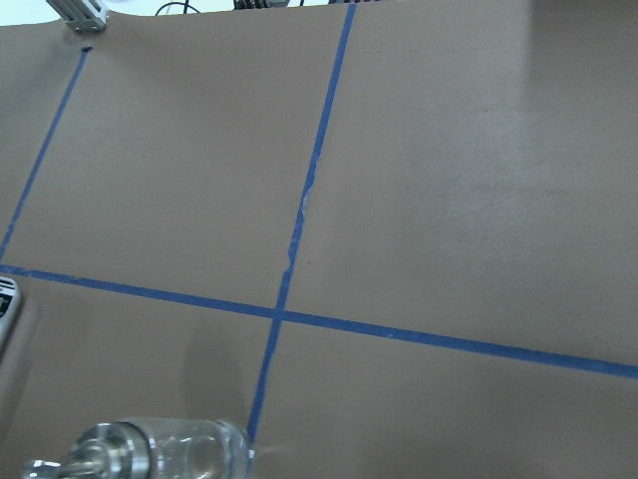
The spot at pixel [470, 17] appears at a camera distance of 21 inches.
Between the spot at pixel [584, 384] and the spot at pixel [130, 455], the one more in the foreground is the spot at pixel [130, 455].
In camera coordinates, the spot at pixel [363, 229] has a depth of 18 inches.
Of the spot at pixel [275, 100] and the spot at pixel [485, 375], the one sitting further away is the spot at pixel [275, 100].
